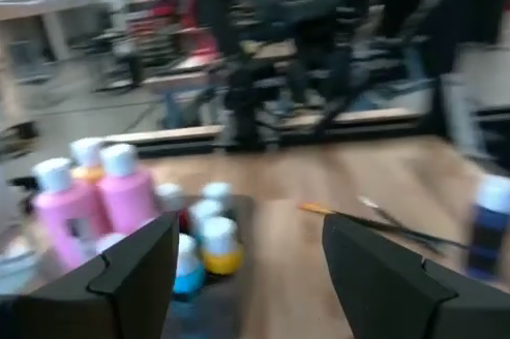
**Scanning this photo from top to bottom, which do you reach first, the tiny white-capped bottle at <221, 246> or the white cap at <51, 172>?**
The white cap

**Which direction, left or right, would you tug the small blue bottle at <500, 192> to get it farther from the middle of the image?**
Right

**Is a rightward sweep from the image centre the one that risks meeting the white cap at <51, 172>?**
No

**If rows were numbered upward starting from the bottom edge, which of the tiny white-capped bottle at <221, 246> or the small blue bottle at <500, 192> would be in a higher-numbered row?**
The small blue bottle

**Would a person facing the camera see the small blue bottle at <500, 192> to the left of the tiny white-capped bottle at <221, 246>?**
Yes

**Is it accurate to tell a viewer of this photo that the white cap at <51, 172> sits on the left side of the tiny white-capped bottle at <221, 246>?**
Yes

